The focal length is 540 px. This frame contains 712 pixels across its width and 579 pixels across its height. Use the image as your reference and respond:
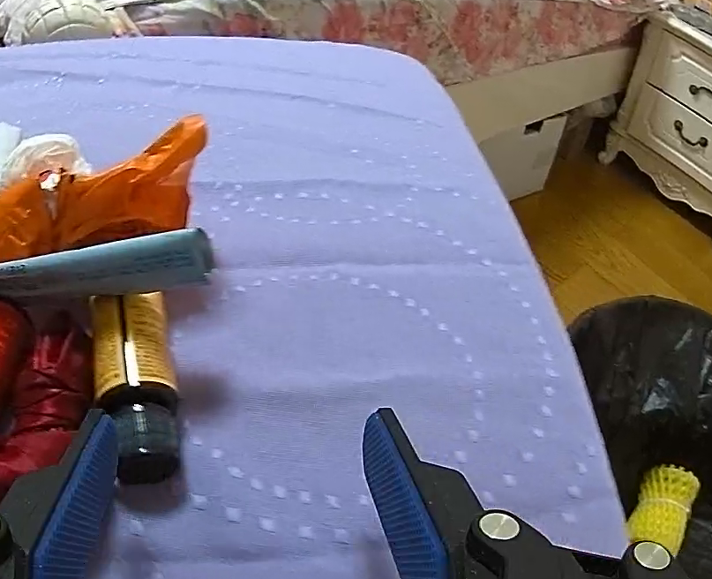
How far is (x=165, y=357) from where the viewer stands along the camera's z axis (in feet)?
0.480

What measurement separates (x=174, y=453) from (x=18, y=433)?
0.044 meters

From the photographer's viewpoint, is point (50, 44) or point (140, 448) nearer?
point (140, 448)

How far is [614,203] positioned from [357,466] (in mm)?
1595

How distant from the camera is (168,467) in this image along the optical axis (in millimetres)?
131

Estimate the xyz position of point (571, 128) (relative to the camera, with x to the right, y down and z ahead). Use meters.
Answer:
(0.656, -0.463, 1.481)

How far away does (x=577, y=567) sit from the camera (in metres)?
0.077

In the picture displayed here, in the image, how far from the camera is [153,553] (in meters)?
0.119

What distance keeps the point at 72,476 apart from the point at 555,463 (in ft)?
0.448

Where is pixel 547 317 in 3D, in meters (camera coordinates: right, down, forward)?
(0.074, 0.010, 0.201)

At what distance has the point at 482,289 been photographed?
0.206 metres

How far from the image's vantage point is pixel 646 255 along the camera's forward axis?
1350 mm

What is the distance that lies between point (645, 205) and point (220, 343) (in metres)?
1.699

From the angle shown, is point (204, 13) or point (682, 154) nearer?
point (204, 13)

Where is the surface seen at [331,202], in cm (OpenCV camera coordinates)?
(-1.0, -3.7, 23.0)

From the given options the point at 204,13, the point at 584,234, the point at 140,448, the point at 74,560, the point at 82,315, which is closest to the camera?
the point at 74,560

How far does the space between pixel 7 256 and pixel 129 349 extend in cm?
5.0

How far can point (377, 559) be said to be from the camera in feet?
0.425

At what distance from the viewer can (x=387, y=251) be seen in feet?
0.698

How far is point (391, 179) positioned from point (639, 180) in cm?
170.9

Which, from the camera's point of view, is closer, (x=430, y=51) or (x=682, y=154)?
(x=430, y=51)

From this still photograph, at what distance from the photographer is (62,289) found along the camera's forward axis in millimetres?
141

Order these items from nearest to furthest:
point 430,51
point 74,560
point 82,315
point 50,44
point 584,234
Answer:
point 74,560 → point 82,315 → point 50,44 → point 430,51 → point 584,234
